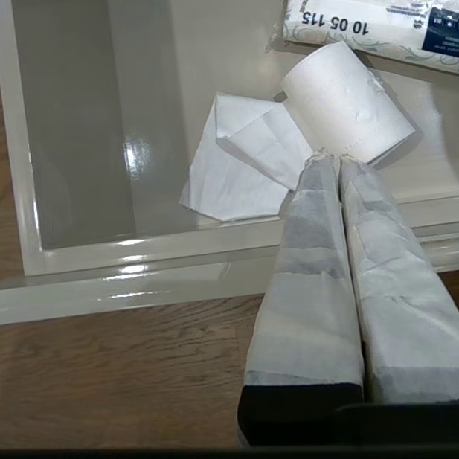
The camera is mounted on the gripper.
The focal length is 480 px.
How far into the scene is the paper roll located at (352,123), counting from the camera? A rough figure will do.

The camera is 39 centimeters from the paper roll located at (352,123).

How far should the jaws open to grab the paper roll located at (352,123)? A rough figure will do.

I'd say 8 centimeters.

